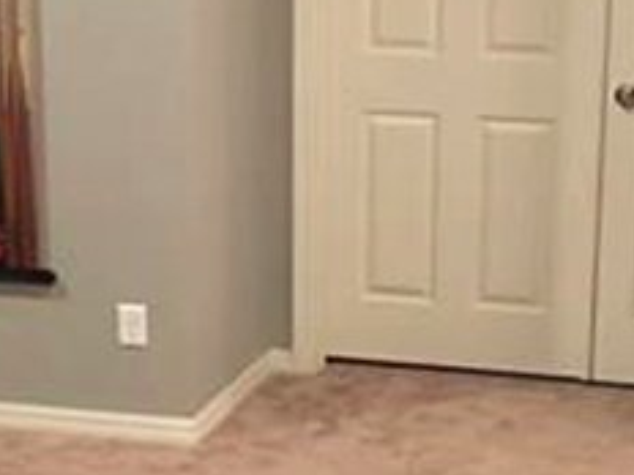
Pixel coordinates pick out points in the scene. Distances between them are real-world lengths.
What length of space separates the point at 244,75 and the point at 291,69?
34 centimetres

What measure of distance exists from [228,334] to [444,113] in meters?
0.91

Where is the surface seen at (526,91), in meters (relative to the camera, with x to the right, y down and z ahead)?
(0.60, -0.42, 4.94)

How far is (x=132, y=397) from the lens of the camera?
457cm

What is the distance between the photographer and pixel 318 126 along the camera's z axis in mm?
5080

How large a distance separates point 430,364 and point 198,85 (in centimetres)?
128

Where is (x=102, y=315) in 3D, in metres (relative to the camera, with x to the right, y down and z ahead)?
(-0.56, 0.20, 4.56)

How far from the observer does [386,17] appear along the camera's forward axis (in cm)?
500

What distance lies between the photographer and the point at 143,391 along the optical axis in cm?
455

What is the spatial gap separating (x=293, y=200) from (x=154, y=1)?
101cm

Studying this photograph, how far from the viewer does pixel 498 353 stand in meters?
5.13

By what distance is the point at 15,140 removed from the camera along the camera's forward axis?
4486mm

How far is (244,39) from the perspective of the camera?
186 inches

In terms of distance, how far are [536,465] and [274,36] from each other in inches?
57.6

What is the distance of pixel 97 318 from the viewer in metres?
4.56

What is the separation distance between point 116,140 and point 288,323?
1.01m

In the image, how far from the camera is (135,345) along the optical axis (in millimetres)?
4542

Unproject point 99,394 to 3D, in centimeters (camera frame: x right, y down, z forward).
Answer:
(-57, 42, 460)
